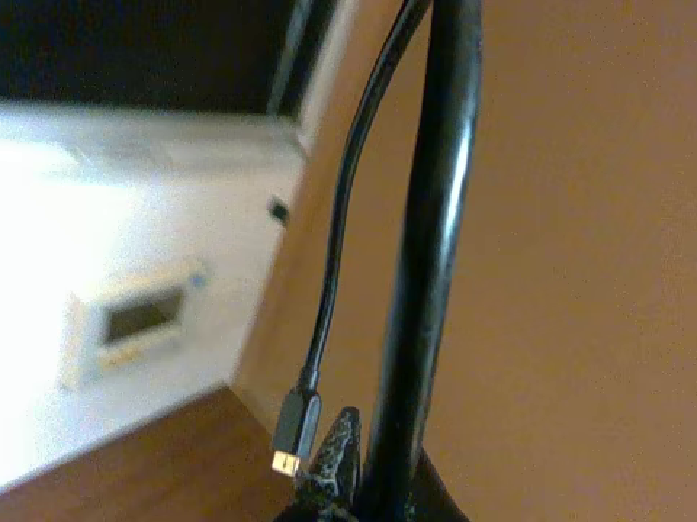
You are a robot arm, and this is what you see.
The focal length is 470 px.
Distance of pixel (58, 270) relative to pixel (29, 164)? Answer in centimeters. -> 9.1
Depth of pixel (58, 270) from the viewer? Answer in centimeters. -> 39.6
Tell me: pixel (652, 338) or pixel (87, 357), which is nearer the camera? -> pixel (652, 338)
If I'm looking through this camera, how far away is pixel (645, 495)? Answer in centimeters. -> 39.6
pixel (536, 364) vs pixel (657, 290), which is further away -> pixel (536, 364)
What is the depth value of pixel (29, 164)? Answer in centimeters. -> 34.8
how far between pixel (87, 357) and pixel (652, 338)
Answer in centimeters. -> 51.8
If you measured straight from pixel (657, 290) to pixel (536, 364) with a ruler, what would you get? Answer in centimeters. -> 12.6
